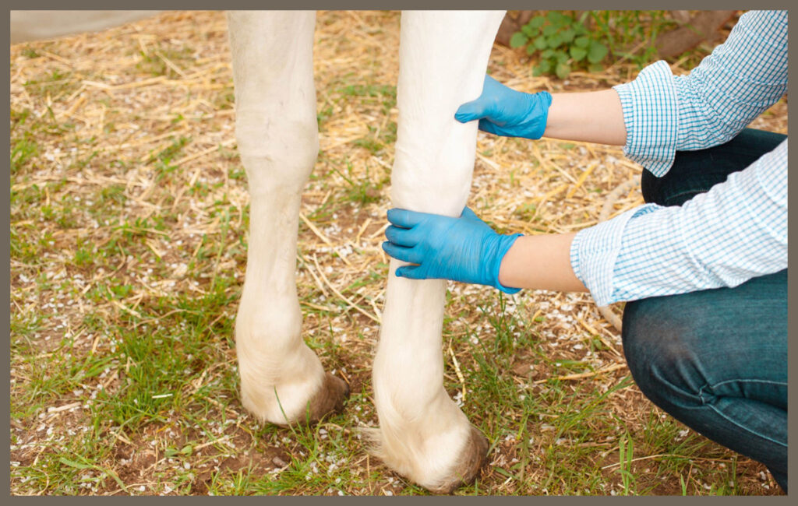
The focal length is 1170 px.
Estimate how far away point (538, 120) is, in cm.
167.5
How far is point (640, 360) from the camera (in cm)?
142.7
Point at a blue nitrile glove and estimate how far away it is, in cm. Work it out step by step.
Pixel: (446, 247)
Edges: (386, 234), (520, 289)
Span in pixels = √((520 − 386)² + (289 − 234)²) = 145 px
Physical span ≈ 18.4 cm
Depth = focal length × physical span / span in pixels = 1170 × 18.4 / 145 = 148.5 cm
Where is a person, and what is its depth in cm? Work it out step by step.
Pixel: (666, 238)
Edges: (583, 95), (786, 490)
Span in pixels = √((786 − 583)² + (490 − 95)²) = 444 px
Physical span ≈ 54.0 cm
Depth = focal length × physical span / span in pixels = 1170 × 54.0 / 444 = 142.3 cm
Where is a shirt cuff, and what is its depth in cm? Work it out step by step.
Pixel: (651, 118)
Edges: (649, 65), (655, 175)
Span in pixels = √((655 − 649)² + (175 − 65)²) = 110 px
Physical span ≈ 15.3 cm
Depth = focal length × physical span / span in pixels = 1170 × 15.3 / 110 = 162.7 cm
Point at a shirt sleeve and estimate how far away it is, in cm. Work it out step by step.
Pixel: (690, 238)
Edges: (578, 278), (786, 205)
Span in pixels = √((786 − 578)² + (278 − 205)²) = 220 px
Physical span ≈ 25.7 cm
Depth = focal length × physical span / span in pixels = 1170 × 25.7 / 220 = 136.7 cm
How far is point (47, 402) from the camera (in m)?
1.76
